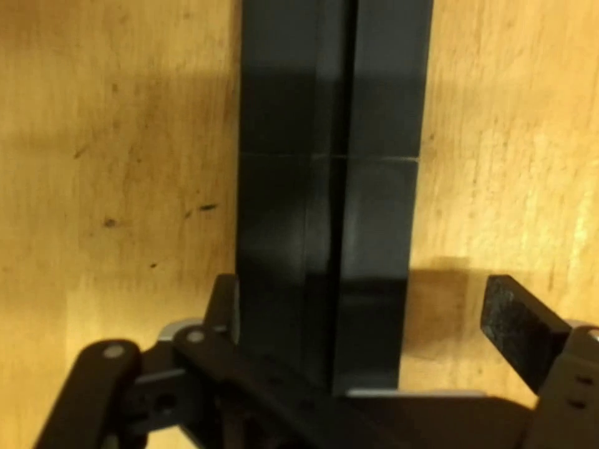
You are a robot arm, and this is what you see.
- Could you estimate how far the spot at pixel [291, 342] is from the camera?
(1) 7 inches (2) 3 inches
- 1
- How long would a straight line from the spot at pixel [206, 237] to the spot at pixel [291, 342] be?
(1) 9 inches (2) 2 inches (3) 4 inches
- 2
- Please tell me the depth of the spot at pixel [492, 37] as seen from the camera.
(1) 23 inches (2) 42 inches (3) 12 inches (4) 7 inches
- 4
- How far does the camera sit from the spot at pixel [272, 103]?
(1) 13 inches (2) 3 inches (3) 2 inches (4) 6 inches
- 4
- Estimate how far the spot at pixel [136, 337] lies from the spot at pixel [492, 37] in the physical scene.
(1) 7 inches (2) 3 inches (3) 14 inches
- 1
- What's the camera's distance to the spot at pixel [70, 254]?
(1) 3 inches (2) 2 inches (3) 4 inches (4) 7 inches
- 4
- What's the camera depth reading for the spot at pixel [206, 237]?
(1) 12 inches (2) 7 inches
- 2
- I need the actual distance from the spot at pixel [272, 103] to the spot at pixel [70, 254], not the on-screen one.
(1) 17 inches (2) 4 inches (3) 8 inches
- 2
